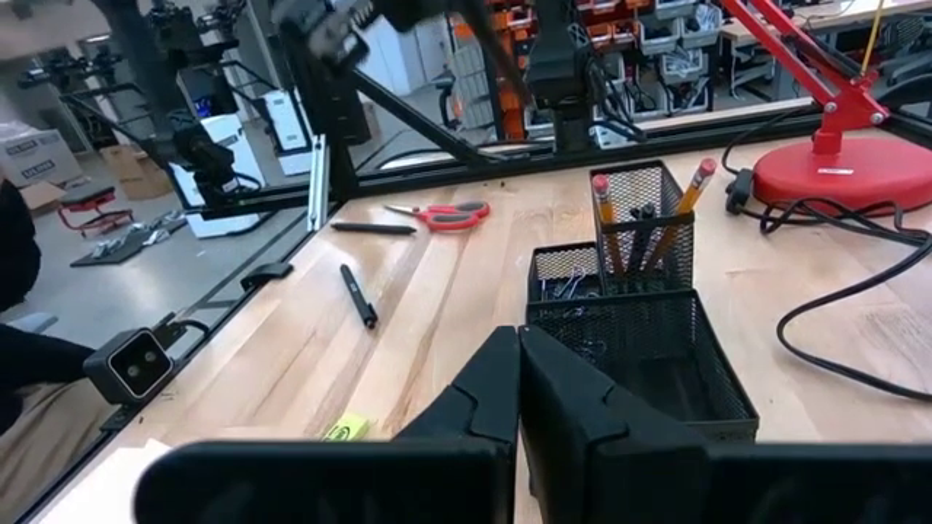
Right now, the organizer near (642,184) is 0.258 m from the gripper tips.
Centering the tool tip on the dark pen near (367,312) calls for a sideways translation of 0.103 m left.
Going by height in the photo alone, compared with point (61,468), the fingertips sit higher.
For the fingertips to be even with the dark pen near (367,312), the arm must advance 0.294 m.
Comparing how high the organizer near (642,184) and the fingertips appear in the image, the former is higher.
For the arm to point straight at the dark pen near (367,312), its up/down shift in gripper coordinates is 0.138 m down.
